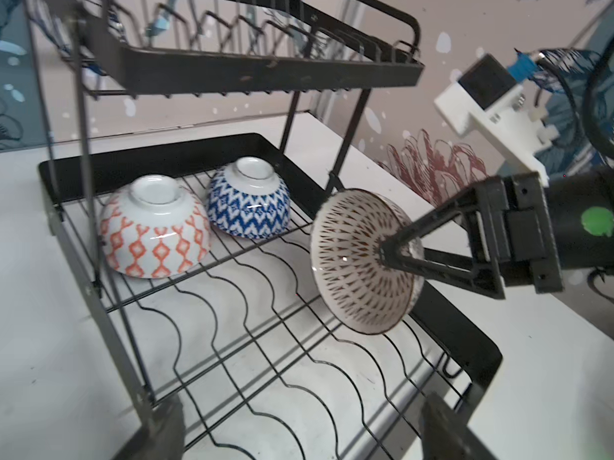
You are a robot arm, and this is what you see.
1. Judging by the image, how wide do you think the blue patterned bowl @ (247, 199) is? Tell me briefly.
The breadth of the blue patterned bowl @ (247, 199) is about 3.7 in.
